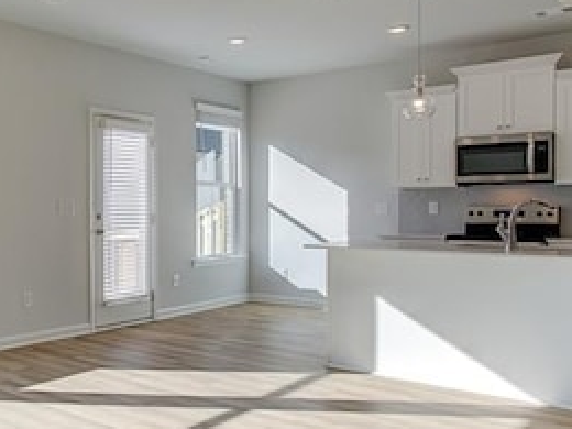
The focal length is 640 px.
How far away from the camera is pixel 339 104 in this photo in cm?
777

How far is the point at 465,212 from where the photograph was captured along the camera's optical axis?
23.2ft

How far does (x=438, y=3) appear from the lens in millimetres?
5447

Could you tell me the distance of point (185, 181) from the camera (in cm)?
727

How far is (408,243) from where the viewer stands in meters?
5.47

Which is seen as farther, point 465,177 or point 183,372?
point 465,177

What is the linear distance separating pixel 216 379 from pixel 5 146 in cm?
261

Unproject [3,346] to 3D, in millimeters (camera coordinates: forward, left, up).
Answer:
(5036, 2374, -1128)

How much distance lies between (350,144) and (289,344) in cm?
281

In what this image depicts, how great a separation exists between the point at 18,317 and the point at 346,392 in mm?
2793

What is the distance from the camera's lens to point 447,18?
593 centimetres

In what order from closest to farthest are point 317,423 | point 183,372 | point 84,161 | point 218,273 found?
1. point 317,423
2. point 183,372
3. point 84,161
4. point 218,273

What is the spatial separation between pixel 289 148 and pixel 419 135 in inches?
65.7

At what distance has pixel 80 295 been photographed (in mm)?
5858

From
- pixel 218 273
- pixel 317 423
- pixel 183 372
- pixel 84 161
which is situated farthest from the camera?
pixel 218 273

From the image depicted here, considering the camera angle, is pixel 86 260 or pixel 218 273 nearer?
pixel 86 260

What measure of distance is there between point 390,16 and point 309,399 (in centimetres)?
327

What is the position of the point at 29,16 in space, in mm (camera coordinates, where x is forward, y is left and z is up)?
(4996, 2115, 1657)

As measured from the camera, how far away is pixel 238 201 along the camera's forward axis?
325 inches

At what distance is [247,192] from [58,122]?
3.21m

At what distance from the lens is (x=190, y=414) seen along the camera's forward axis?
373 centimetres

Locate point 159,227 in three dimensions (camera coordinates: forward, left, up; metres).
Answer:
(6.83, 1.38, -0.14)
